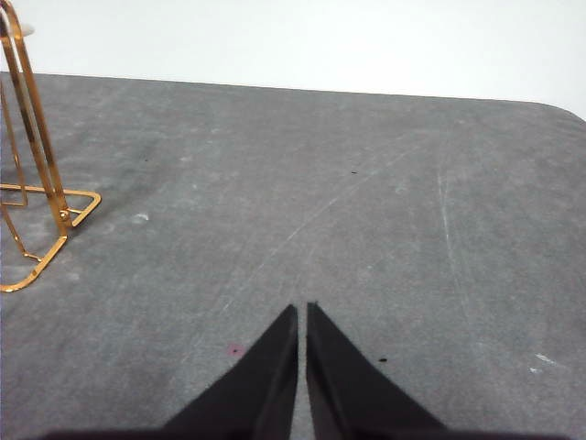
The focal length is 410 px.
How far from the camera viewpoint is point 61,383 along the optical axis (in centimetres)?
22.4

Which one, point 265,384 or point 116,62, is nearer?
point 265,384

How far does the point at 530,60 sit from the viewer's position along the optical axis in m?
0.635

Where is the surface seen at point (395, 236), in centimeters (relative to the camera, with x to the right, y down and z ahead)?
(8.1, 1.5, 35.3)

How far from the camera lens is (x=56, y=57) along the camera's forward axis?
65.8 centimetres

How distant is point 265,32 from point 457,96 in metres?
0.322

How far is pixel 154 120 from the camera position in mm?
532

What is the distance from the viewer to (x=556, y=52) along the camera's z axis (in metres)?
0.627

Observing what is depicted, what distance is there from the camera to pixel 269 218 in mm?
366

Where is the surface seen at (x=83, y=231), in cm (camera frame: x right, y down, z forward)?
(-17.5, 1.0, 33.6)

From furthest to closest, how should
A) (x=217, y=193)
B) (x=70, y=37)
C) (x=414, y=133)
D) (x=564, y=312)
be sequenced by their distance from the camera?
(x=70, y=37)
(x=414, y=133)
(x=217, y=193)
(x=564, y=312)

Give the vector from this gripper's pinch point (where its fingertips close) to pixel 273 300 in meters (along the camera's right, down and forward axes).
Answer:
(-0.020, 0.026, 0.161)

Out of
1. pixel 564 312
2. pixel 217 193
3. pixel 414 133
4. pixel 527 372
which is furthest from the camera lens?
pixel 414 133

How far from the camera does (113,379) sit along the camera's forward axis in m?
0.228

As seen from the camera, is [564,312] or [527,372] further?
[564,312]

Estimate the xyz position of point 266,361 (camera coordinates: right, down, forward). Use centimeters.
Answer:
(-0.7, 3.0, 8.8)

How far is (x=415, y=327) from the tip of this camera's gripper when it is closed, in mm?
170

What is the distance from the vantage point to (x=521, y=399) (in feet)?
0.760

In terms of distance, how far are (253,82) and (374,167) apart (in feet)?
1.013

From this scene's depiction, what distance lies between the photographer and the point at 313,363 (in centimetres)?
10.1

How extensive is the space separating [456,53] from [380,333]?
1.729 feet

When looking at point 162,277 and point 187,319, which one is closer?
point 187,319

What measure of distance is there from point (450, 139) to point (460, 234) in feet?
0.709

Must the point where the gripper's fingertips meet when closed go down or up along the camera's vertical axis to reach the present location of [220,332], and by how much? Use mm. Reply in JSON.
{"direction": "down", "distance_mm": 41}

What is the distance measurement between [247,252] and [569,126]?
542mm

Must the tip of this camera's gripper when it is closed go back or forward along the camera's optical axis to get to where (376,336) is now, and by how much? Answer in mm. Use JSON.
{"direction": "forward", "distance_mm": 139}

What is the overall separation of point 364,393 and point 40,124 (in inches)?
11.65
